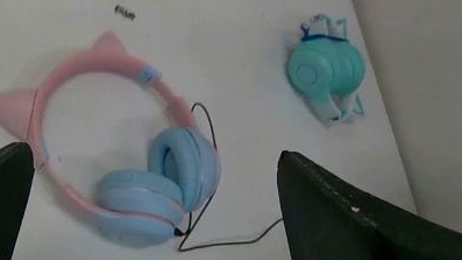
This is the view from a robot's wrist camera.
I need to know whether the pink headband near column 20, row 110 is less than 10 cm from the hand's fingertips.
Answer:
no
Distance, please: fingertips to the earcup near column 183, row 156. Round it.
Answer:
Something like 12 in.
